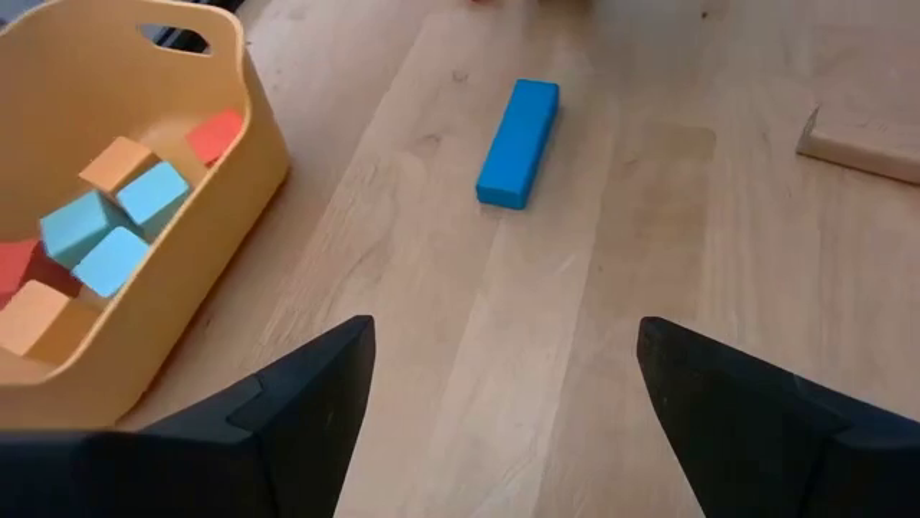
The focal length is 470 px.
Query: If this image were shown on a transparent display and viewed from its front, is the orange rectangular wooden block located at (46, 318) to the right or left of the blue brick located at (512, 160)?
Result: left
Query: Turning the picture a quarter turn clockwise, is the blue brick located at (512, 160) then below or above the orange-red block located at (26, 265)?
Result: below
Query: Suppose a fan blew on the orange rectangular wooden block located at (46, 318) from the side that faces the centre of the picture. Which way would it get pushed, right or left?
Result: left
